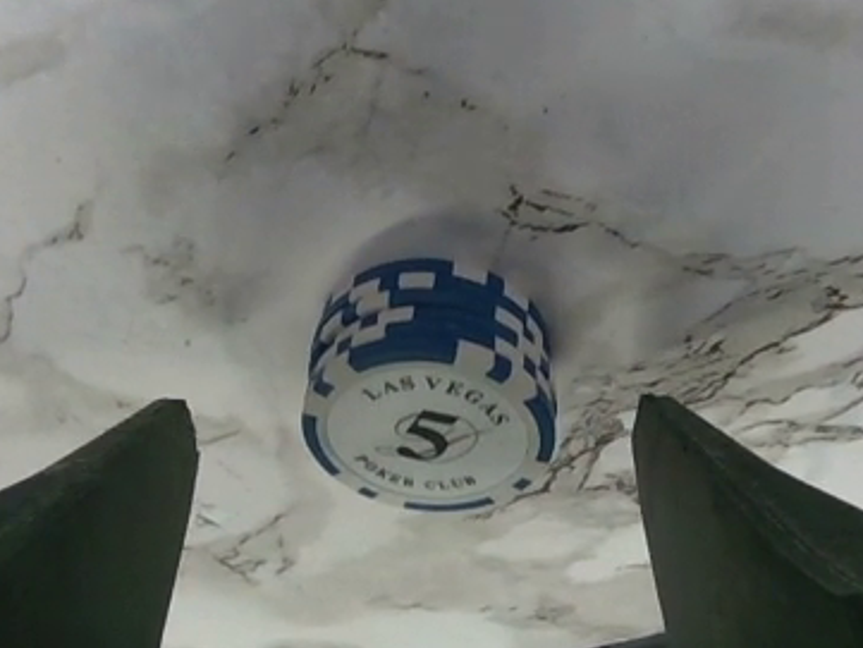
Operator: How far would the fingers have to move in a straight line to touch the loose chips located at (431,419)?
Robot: 0.2 inches
